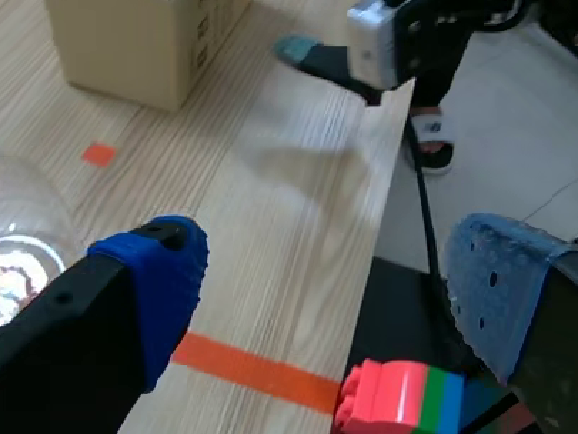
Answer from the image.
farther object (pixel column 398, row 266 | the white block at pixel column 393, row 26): pixel column 398, row 266
